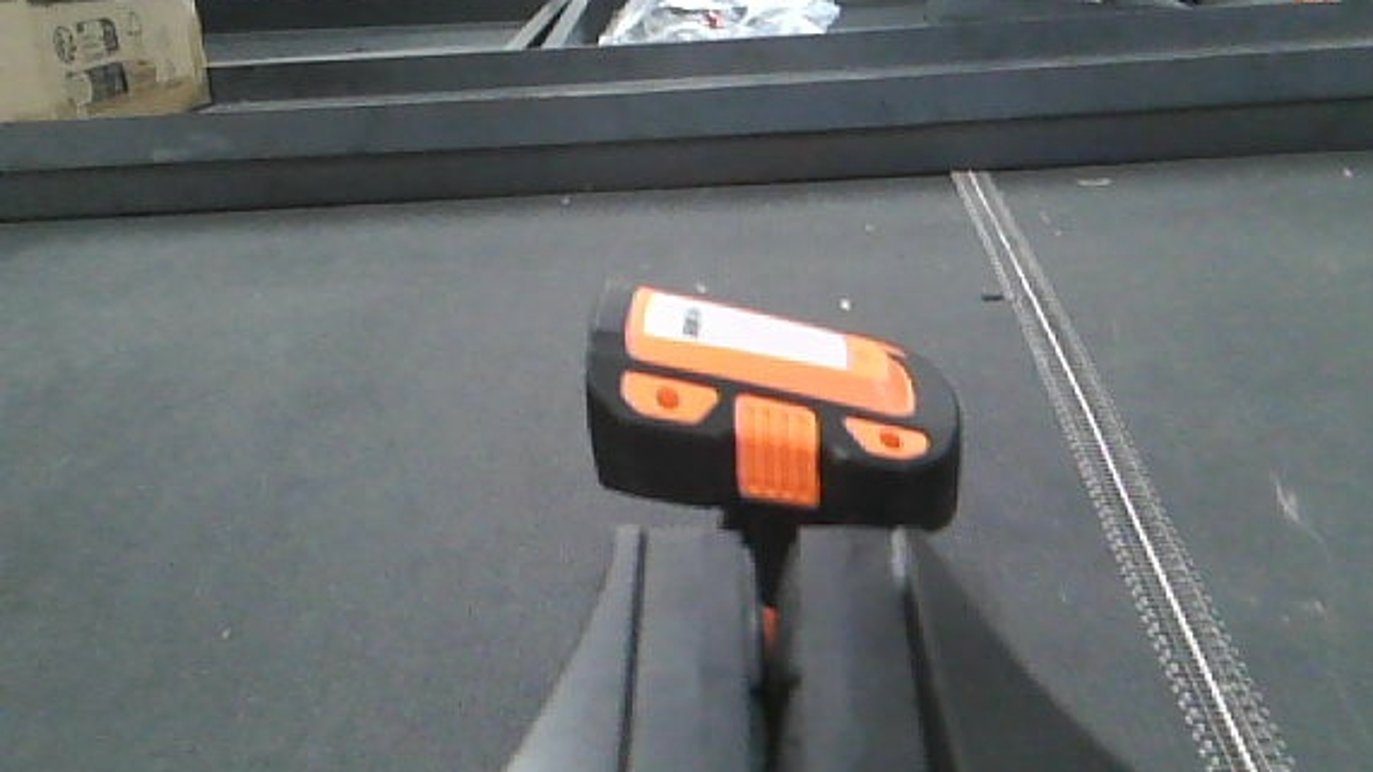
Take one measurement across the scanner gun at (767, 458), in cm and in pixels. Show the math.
Actual size ≈ 9.6 cm
Edge pixels: (590, 416), (955, 503)
Size in pixels = √((955 − 590)² + (503 − 416)²) = 375 px
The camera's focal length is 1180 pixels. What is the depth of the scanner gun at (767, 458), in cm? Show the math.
Distance = focal length × actual size / size in pixels = 1180 × 9.6 / 375 = 30.2 cm
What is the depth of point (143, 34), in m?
1.024
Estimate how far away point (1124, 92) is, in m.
0.863
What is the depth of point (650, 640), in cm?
9.9
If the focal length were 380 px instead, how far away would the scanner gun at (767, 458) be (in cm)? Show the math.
Distance = focal length × actual size / size in pixels = 380 × 9.6 / 375 = 9.7 cm
